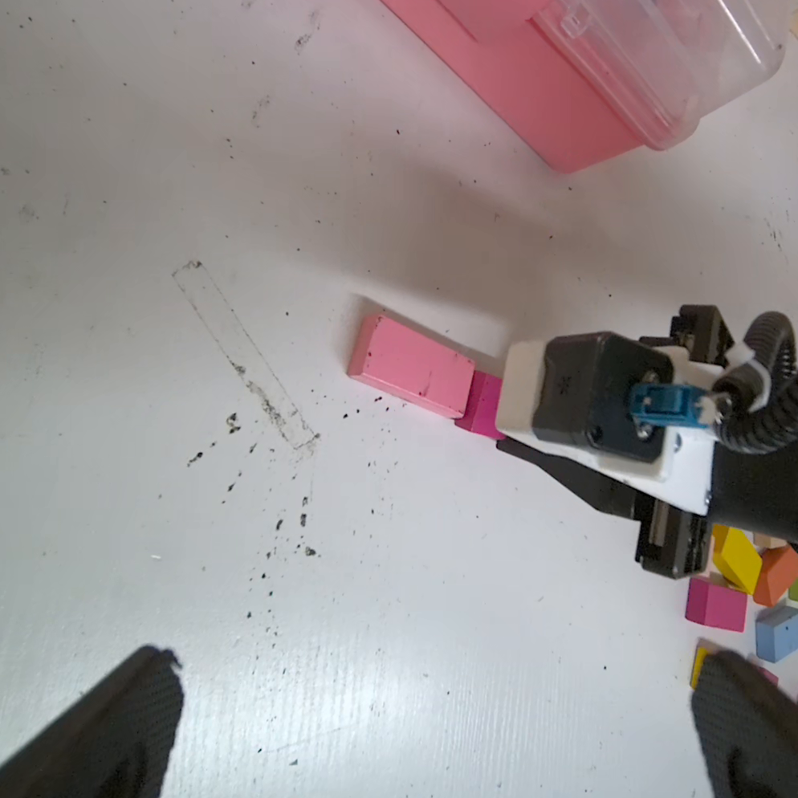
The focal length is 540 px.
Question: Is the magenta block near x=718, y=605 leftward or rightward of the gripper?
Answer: right

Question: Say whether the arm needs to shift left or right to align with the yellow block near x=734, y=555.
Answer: right

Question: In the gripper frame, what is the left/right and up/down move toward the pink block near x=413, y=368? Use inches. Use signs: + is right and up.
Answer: [-0.5, -0.9]

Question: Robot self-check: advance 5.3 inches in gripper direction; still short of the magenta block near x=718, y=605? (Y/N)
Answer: Y

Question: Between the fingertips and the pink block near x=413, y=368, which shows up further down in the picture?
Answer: the fingertips

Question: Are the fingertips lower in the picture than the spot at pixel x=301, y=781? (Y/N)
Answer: N

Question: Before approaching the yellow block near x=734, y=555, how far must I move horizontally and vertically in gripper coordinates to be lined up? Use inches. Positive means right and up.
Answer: [8.9, -8.5]

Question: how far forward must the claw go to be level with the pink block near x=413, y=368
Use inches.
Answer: 6.4

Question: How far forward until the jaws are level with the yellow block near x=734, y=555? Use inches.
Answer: 9.7

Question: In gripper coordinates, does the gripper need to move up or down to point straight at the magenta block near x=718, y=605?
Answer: down

